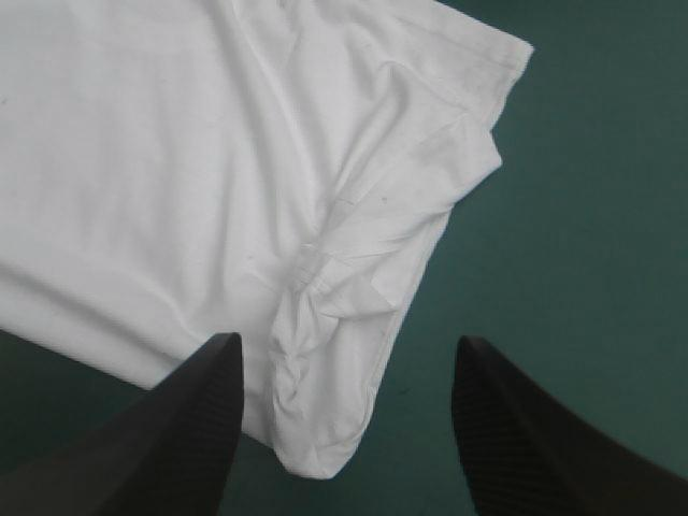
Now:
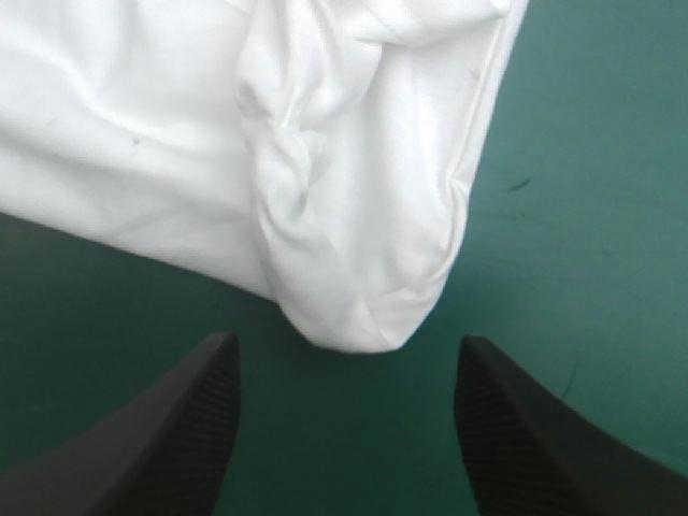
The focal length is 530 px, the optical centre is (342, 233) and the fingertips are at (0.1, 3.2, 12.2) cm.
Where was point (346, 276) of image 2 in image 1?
[308, 434]
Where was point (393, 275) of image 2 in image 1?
[332, 436]
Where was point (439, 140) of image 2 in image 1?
[362, 364]
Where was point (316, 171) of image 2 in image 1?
[301, 377]
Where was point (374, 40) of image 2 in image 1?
[335, 316]
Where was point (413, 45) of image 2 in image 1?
[353, 319]
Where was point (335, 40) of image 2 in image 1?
[317, 317]
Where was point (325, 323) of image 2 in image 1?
[294, 458]
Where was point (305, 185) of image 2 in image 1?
[296, 385]
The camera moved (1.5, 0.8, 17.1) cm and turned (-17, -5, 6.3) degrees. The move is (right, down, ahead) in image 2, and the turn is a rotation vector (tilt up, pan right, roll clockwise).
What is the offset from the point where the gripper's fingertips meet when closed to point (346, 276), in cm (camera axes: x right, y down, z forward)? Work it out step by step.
Match in image 1: (308, 434)
Lens distortion: small
Without the rotation = (308, 434) rotated by (17, 5, -6.3) degrees = (368, 268)
Disparity in x = 368 - 346 = 22 px
Pixels from centre = 368 - 342 = 26 px
Depth = (focal length · move right - pixels from centre · move ahead) / disparity = (530 · 1.5 - 26 · 17.1) / 22 = (795 - 444.6) / 22 = 350.4 / 22 = 15.9 cm
Right of the camera = (x - centre x) · depth / focal length = (346 - 342) · 15.9 / 530 = 0.1 cm
Down from the camera = (y - centre y) · depth / focal length = (276 - 233) · 15.9 / 530 = 1.3 cm
From the fingertips = (right, down, depth) - fingertips = (0.1, 1.3, 15.9) - (0.1, 3.2, 12.2) = (0.0, -1.9, 3.7) cm
Between the fingers? no
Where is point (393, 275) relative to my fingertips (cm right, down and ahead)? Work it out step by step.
Match in image 1: (332, 436)
Lens distortion: small
Without the rotation = (332, 436) rotated by (17, 5, -6.3) degrees = (390, 268)
Disparity in y = 268 - 275 = -7 px, too small to triangulate
Depth by eye ≈ 16.7 cm
Right of the camera = (x - centre x) · depth / focal length = (393 - 342) · 16.7 / 530 = 1.6 cm
Down from the camera = (y - centre y) · depth / focal length = (275 - 233) · 16.7 / 530 = 1.3 cm
From the fingertips = (right, down, depth) - fingertips = (1.6, 1.3, 16.7) - (0.1, 3.2, 12.2) = (1.5, -1.9, 4.5) cm
Between the fingers? no
